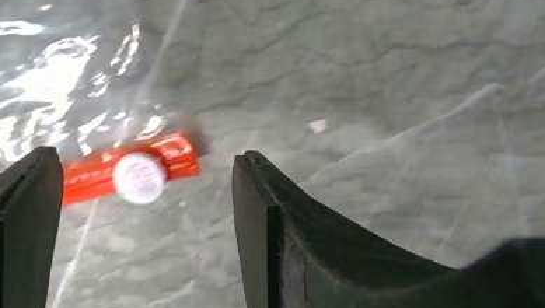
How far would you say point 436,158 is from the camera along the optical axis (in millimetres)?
178

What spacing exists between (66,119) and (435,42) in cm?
10.7

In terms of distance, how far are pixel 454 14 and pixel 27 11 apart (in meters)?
0.117

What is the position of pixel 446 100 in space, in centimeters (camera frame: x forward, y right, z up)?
(17.1, 4.5, 1.5)

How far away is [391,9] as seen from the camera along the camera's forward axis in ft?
0.533

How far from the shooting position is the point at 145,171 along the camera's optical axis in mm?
178

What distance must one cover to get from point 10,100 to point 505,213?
0.483ft

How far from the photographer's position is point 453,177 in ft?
0.590

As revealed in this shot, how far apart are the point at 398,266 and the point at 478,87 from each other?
10.2cm

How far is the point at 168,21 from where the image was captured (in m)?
0.166

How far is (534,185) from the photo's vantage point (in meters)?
0.180

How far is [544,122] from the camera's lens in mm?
173

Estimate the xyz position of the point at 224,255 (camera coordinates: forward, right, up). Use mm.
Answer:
(194, -16, -31)

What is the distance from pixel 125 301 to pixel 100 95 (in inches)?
2.83

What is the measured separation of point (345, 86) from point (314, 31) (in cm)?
1.7

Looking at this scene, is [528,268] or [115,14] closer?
[528,268]

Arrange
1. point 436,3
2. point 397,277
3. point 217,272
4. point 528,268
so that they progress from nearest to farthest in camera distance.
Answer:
point 528,268 → point 397,277 → point 436,3 → point 217,272

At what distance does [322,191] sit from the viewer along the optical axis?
0.183 m

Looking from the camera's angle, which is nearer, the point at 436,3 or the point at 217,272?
the point at 436,3

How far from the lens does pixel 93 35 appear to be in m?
0.168

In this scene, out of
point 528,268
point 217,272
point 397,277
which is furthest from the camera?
point 217,272

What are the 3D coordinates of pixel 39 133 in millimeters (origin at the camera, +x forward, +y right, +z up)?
(181, -72, 6)
